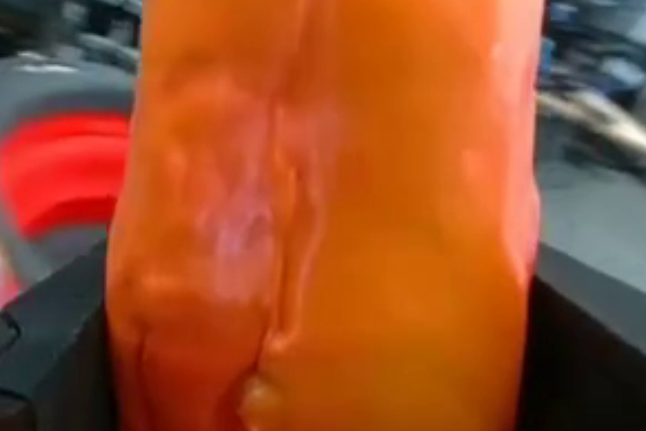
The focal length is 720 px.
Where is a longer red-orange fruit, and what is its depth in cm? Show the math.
Position in the image: (323, 258)
Endpoints: (133, 119), (534, 127)
Apparent size = √((534 − 133)² + (127 − 119)²) = 401 px
True size ≈ 4.4 cm
Distance from the camera = focal length × true size ÷ apparent size = 720 × 4.4 ÷ 401 = 7.9 cm
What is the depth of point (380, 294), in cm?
7.2
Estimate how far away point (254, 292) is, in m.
0.073
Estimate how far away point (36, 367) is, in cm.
6.3
